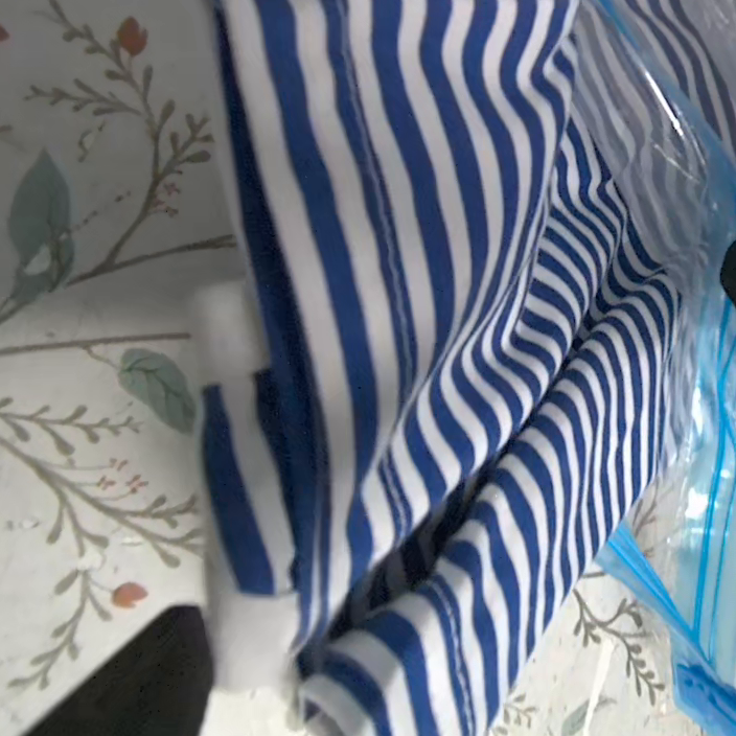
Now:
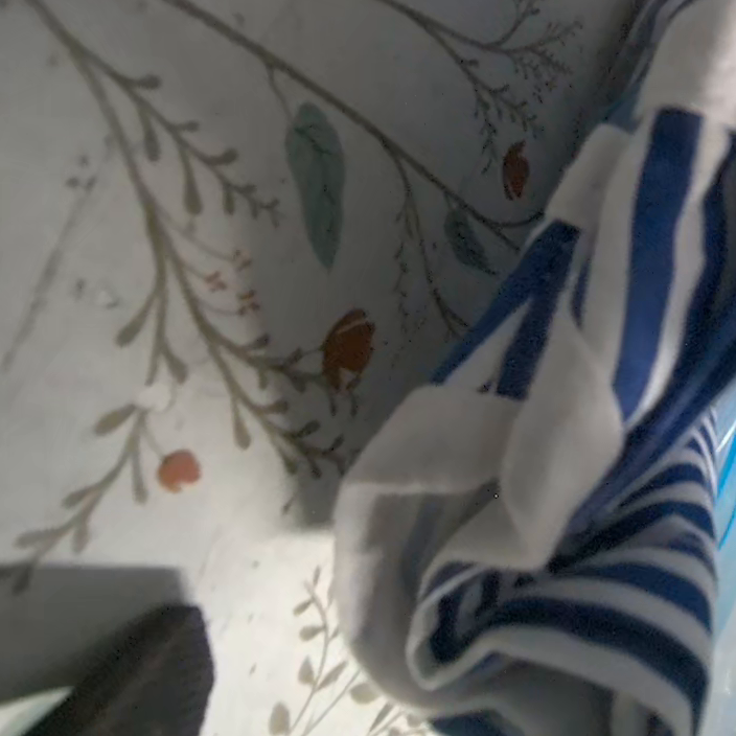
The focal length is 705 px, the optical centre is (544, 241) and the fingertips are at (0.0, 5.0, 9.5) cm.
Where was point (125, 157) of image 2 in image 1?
[7, 447]
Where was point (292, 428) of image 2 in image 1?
[209, 541]
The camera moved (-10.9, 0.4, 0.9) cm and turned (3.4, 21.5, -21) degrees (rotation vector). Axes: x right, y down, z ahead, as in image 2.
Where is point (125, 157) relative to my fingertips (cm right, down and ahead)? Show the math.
Match in image 1: (7, 447)
Lens distortion: small
Corrected for the turn = (7, 447) rotated by (-3.4, -21.5, 21) degrees = (-720, 227)
Disparity in x = -720 − 125 = -845 px
Pixels from centre = -720 − 544 = -1264 px
Depth = (focal length × move right − pixels from centre × move ahead) / disparity = (705 × (-10.9) − (-1264) × 0.9) / (-845) = (-7684.5 − (-1137.6)) / (-845) = -6546.9 / (-845) = 7.7 cm
Right of the camera = (x − centre x) × depth / focal length = (125 − 544) × 7.7 / 705 = -4.6 cm
Down from the camera = (y − centre y) × depth / focal length = (157 − 241) × 7.7 / 705 = -0.9 cm
Offset = (right, down, depth) − fingertips = (-4.6, -0.9, 7.7) − (0.0, 5.0, 9.5) = (-4.6, -5.9, -1.8) cm
Between the fingers? no
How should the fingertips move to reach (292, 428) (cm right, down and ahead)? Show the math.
Match in image 1: (209, 541)
Lens distortion: small
Corrected for the turn = (209, 541) rotated by (-3.4, -21.5, 21) degrees = (-371, 454)
Disparity in x = -371 − 292 = -663 px
Pixels from centre = -371 − 544 = -915 px
Depth = (focal length × move right − pixels from centre × move ahead) / disparity = (705 × (-10.9) − (-915) × 0.9) / (-663) = (-7684.5 − (-823.5)) / (-663) = -6861 / (-663) = 10.3 cm
Right of the camera ≈ -3.7 cm
Down from the camera ≈ 2.5 cm
Offset = (right, down, depth) − fingertips = (-3.7, 2.5, 10.3) − (0.0, 5.0, 9.5) = (-3.7, -2.5, 0.8) cm
Between the fingers? no
